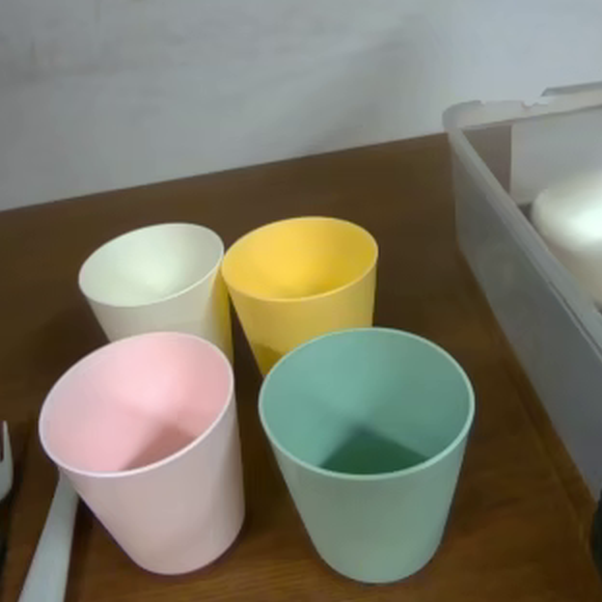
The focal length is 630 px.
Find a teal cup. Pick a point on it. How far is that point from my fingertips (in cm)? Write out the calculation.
Where the fingertips would meet: at (297, 513), depth ≈ 9.5 cm
Teal cup: at (367, 392), depth ≈ 26.9 cm
Ahead = object depth − fingertip depth = 26.9 − 9.5 = 17.4 cm
Right of the fingertips ≈ 2.8 cm
Down from the fingertips ≈ 1.0 cm
Total distance = √(ahead² + right² + down²) = √(17.4² + 2.8² + 1.0²) = 17.7 cm
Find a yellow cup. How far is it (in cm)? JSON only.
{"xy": [303, 261], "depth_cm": 34.6}
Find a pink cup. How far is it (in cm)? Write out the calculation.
Pixel: (139, 440)
Opposite edges: (130, 338), (151, 569)
Apparent size = √((151 − 130)² + (569 − 338)²) = 232 px
True size ≈ 9.6 cm
Depth = focal length × true size / apparent size = 630 × 9.6 / 232 = 26.1 cm
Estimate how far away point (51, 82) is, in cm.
54.7
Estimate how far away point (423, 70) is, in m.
0.59
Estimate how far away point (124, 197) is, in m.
0.59
